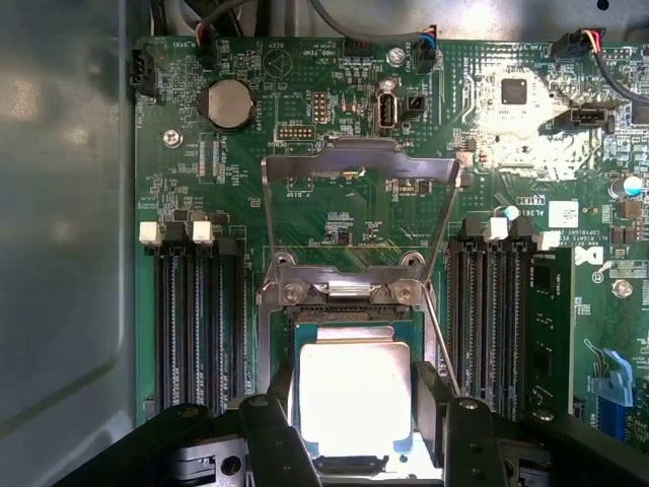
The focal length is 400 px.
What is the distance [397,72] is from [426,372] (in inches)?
4.88

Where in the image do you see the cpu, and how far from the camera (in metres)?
(352, 405), 0.134 metres

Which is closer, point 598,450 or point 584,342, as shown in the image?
point 598,450

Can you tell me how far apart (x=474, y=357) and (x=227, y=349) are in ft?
0.347

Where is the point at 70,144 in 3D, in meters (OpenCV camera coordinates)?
(-0.083, -0.034, 0.130)

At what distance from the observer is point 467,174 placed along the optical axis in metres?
0.173

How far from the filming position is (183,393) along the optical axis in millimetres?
170

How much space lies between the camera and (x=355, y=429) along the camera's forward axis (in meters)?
0.133

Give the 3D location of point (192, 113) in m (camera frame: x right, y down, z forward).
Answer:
(-0.057, -0.058, 0.170)

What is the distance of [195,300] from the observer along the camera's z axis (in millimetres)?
168

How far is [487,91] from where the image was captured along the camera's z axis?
0.173 m

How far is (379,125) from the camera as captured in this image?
0.158 m

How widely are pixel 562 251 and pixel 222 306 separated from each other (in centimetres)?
13.5

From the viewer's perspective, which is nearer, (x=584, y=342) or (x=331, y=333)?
(x=331, y=333)

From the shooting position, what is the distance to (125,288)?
0.165 metres

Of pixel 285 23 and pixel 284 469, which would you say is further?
pixel 285 23

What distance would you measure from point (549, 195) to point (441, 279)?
61 millimetres

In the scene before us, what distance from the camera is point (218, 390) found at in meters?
0.171
